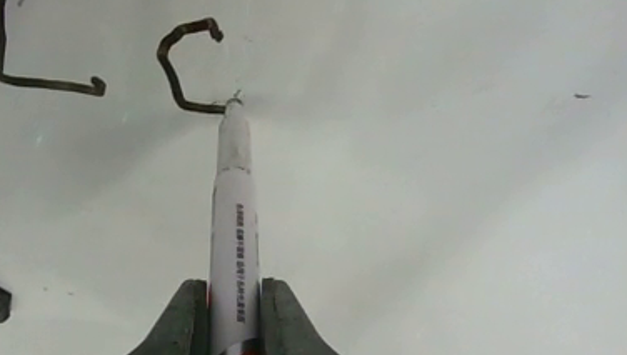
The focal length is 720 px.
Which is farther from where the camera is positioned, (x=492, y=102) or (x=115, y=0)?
(x=492, y=102)

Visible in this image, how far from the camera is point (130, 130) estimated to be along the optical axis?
0.192 m

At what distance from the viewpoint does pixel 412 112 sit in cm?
19.2

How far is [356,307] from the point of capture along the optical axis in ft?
0.845

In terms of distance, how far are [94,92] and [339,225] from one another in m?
0.086

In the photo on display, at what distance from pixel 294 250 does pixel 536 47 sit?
9.7cm

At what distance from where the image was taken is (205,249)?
0.231m

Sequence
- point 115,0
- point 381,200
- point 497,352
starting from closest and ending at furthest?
point 115,0 → point 381,200 → point 497,352

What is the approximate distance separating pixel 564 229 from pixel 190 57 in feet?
0.414

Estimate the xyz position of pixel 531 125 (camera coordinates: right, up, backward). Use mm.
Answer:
(56, 13, -197)

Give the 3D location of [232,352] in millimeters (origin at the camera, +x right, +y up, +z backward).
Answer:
(-13, -28, -113)

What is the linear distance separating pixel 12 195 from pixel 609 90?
16.5cm

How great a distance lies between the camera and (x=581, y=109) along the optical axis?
193 millimetres

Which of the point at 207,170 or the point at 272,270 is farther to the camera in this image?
the point at 272,270

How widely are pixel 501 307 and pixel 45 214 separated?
0.157 meters

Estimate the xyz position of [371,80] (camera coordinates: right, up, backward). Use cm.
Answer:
(1.4, 2.4, -18.4)

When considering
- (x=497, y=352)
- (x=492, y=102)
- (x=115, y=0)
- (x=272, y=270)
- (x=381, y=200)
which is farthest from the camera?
(x=497, y=352)

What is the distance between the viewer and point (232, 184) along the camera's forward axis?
143mm

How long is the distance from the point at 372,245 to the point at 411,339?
0.190ft

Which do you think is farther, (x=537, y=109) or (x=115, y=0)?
(x=537, y=109)

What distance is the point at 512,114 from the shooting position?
19.3 cm

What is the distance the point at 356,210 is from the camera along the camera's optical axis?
220 mm

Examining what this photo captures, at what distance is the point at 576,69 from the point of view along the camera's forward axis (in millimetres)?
184
